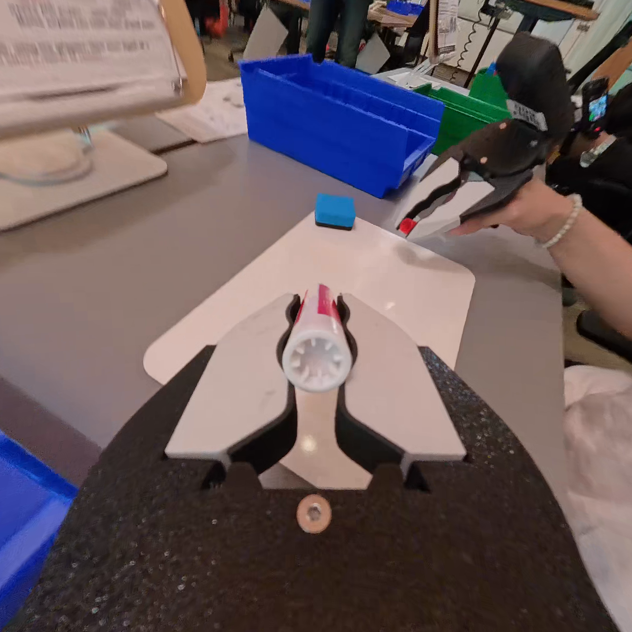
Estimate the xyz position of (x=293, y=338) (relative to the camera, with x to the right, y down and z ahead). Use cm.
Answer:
(-0.6, 0.6, 7.5)

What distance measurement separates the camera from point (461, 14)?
4.43 meters

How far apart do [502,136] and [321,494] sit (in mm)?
375

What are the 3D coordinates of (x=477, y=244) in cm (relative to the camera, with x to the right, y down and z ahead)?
(24.0, -10.6, 42.0)

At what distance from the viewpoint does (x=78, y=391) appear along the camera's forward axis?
0.20 metres

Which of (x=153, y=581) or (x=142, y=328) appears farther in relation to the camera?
(x=142, y=328)

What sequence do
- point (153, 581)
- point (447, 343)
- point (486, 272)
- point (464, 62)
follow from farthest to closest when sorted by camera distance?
point (464, 62) → point (486, 272) → point (447, 343) → point (153, 581)

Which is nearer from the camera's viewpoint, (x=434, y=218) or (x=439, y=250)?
(x=434, y=218)

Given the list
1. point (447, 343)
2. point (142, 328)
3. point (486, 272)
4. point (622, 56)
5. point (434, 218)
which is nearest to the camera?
point (142, 328)

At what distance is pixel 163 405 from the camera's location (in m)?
0.07

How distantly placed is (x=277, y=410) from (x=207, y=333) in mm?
190

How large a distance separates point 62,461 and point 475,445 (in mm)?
225

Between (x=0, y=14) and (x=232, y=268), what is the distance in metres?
0.24

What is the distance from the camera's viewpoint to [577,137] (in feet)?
2.45

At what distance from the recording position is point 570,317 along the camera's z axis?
1.23 metres

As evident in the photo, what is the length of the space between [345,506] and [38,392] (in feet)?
0.79

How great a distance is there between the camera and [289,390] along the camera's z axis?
0.253 feet

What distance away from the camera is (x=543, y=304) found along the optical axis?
35.5 centimetres

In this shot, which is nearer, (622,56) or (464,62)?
(622,56)

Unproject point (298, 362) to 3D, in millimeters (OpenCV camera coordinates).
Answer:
(-5, 13, 78)

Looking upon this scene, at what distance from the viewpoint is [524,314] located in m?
0.34

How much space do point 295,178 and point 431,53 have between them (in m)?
0.86

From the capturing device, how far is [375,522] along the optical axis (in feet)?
0.15
